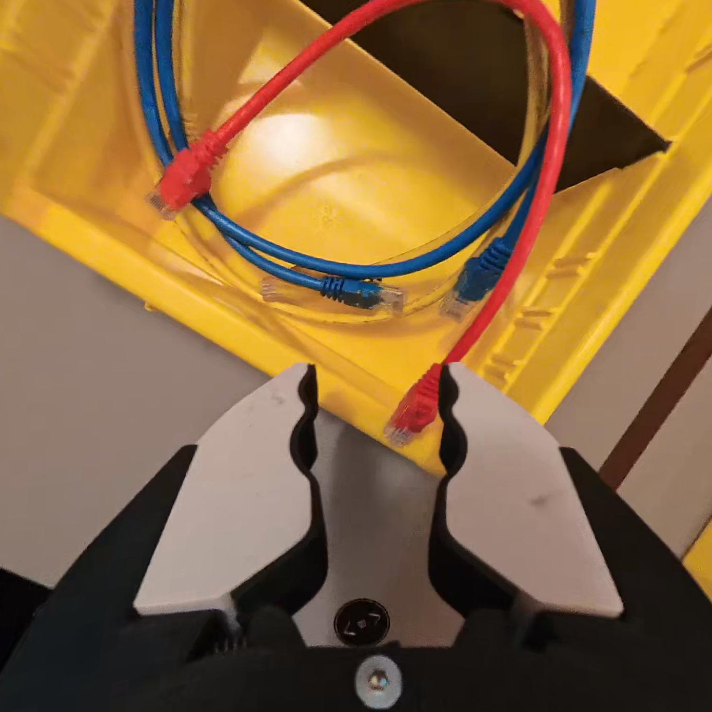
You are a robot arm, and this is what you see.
Input: Give the 3D distance separating the yellow plastic bin located at 45,62 and point 573,560.
A. 12.0 inches B. 8.5 inches C. 16.9 inches
Output: B
Input: How far back from the lens is the yellow plastic bin located at 45,62?
A. 4.1 inches B. 2.8 inches C. 6.2 inches D. 1.8 inches
Output: C
Input: Is point 140,469 nearer than 3.8 inches to the camera or not?
A. Yes B. No
Output: B
Input: If I'm looking through this camera, how far away is point 677,467?
A. 9.5 inches B. 36.9 inches C. 18.7 inches
Output: A
Input: In terms of distance from the camera, does point 573,560 exceed point 383,533?
A. No B. Yes
Output: A
Input: how far is point 544,347 from point 606,580 in real life
A. 12.5 inches B. 2.2 inches C. 7.0 inches D. 3.9 inches
Output: D
